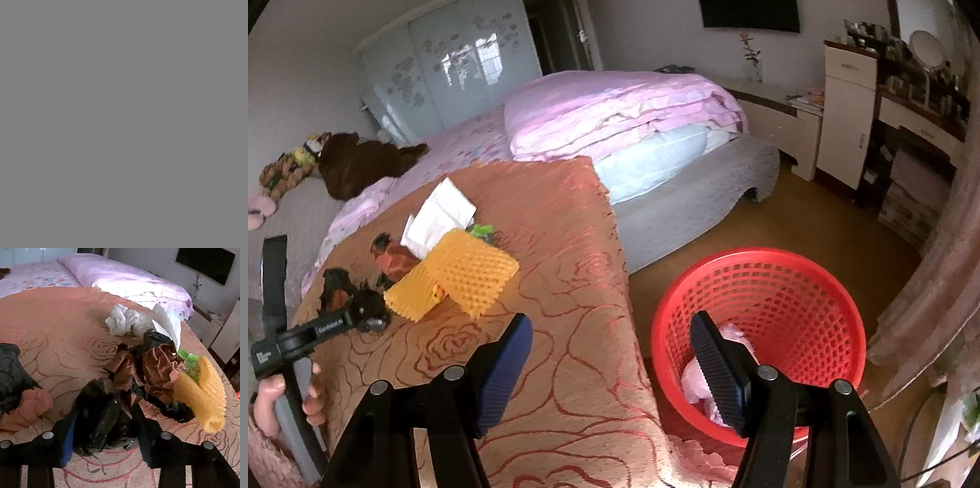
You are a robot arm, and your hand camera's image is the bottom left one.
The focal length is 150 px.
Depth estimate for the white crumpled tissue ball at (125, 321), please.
about 203 mm
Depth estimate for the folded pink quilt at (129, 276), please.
about 708 mm
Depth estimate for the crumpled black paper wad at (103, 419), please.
about 93 mm
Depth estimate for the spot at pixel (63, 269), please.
about 1066 mm
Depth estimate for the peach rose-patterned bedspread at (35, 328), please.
about 192 mm
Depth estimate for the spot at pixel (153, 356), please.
about 119 mm
